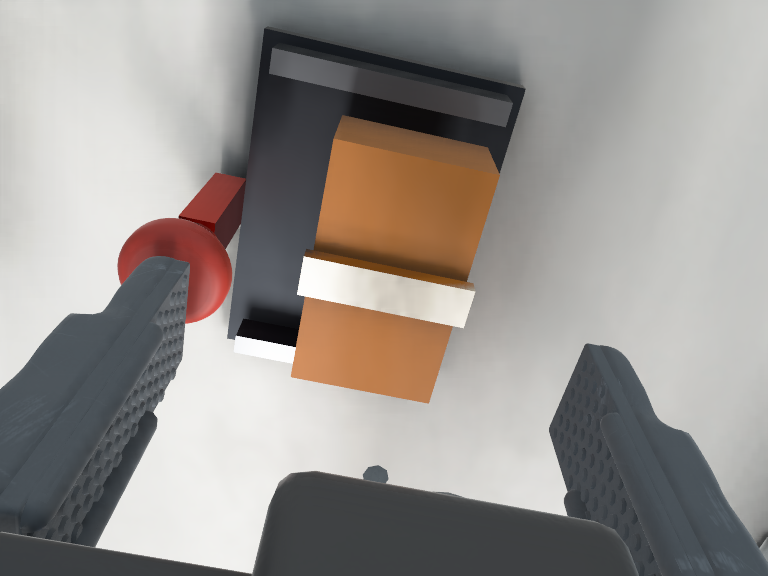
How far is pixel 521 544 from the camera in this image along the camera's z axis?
0.052 m

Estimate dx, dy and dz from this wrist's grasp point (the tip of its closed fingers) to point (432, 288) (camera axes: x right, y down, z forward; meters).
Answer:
(0.014, -0.015, 0.019)

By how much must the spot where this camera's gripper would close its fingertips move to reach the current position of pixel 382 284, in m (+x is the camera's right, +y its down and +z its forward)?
(0.000, -0.016, 0.019)

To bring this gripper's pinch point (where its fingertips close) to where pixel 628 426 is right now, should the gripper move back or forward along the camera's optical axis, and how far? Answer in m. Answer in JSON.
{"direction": "back", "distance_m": 0.031}

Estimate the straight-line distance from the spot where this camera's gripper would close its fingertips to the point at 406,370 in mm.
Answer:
40

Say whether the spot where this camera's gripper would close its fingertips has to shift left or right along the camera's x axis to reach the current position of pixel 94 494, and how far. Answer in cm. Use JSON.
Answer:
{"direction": "left", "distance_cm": 4.9}

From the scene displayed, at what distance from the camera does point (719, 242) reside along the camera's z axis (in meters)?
0.222

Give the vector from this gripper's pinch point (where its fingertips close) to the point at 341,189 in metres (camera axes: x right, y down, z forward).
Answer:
(-0.010, -0.041, 0.012)

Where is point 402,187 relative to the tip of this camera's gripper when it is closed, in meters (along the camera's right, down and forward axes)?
(0.006, -0.042, 0.011)

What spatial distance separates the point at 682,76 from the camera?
0.646ft

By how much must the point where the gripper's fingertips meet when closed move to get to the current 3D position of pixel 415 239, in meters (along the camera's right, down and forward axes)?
(0.009, -0.029, 0.018)

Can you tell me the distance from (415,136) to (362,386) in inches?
3.04

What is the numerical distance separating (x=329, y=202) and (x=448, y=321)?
47 millimetres

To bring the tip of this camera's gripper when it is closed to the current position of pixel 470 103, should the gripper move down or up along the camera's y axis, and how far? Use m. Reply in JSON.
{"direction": "up", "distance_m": 0.069}

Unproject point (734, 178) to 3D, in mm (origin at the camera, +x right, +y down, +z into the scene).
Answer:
(116, -36, 211)

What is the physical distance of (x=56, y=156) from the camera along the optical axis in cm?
21.4

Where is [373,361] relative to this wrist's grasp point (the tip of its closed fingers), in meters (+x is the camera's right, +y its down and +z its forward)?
(-0.002, 0.007, 0.037)

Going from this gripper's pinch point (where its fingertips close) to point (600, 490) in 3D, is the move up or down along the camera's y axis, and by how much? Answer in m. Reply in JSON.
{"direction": "down", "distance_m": 0.026}

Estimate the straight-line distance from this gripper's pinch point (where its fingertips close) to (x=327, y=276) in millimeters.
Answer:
30

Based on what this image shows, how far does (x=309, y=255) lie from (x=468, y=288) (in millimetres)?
45
